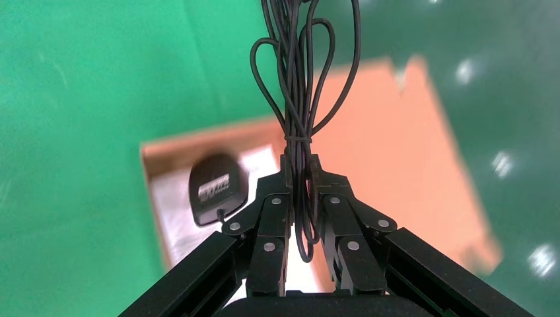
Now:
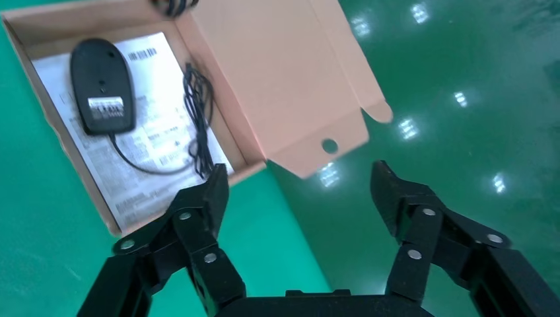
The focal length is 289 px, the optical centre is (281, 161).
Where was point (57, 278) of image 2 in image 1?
out of view
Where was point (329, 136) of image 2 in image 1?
hidden
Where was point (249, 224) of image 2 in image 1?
out of view
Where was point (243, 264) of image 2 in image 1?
out of view
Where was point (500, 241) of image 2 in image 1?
on the gripper
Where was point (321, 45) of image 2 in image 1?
[420, 166]
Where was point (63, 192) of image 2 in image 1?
out of view
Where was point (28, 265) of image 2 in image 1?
out of view
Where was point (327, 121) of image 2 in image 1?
hidden
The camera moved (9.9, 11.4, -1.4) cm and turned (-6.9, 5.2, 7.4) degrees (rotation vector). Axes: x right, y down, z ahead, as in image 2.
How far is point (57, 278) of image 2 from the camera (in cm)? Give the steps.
In image 1: out of view, so can't triangulate
Estimated depth: about 28.8 cm
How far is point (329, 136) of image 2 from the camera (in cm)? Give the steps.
In image 1: hidden, so can't triangulate
Estimated depth: about 42.7 cm
